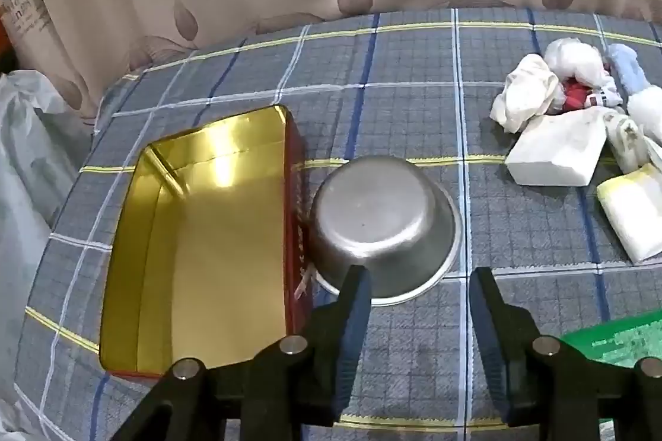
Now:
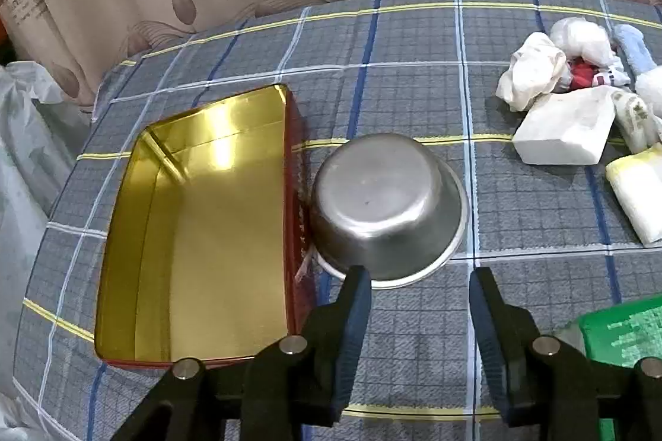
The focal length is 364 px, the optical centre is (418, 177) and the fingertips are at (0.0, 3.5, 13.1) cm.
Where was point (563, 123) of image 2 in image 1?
[554, 145]
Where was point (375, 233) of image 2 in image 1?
[371, 253]
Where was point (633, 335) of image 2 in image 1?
[616, 352]
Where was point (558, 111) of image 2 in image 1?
[550, 133]
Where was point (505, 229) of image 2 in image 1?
[495, 250]
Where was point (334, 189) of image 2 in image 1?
[332, 210]
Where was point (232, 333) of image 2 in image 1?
[232, 348]
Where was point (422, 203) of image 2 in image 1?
[417, 224]
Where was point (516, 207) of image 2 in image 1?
[507, 229]
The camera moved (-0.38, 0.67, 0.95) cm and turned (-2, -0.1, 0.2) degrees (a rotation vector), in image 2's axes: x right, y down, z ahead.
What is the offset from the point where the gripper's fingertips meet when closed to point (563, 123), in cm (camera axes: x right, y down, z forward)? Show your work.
In image 1: (554, 145)
Lens distortion: small
Corrected for the turn = (554, 145) rotated by (2, 0.1, -0.2) degrees = (555, 132)
Parallax in y = 132 − 123 = 9 px, too small to triangulate
Depth ≈ 26.5 cm
Right of the camera ≈ 11.3 cm
Down from the camera ≈ -4.2 cm
Offset = (right, down, depth) − fingertips = (11.3, -4.2, 26.5) − (0.0, 3.5, 13.1) = (11.3, -7.7, 13.4) cm
Between the fingers? no
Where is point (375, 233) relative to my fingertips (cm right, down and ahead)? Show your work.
In image 1: (371, 253)
Lens distortion: small
Corrected for the turn = (371, 253) rotated by (2, 0.1, -0.2) degrees = (372, 240)
Parallax in y = 240 − 233 = 7 px, too small to triangulate
Depth ≈ 22.9 cm
Right of the camera = (x − centre x) × depth ÷ focal length = (375 − 418) × 22.9 ÷ 364 = -2.7 cm
Down from the camera = (y − centre y) × depth ÷ focal length = (233 − 177) × 22.9 ÷ 364 = 3.5 cm
Offset = (right, down, depth) − fingertips = (-2.7, 3.5, 22.9) − (0.0, 3.5, 13.1) = (-2.7, 0.0, 9.8) cm
Between the fingers? no
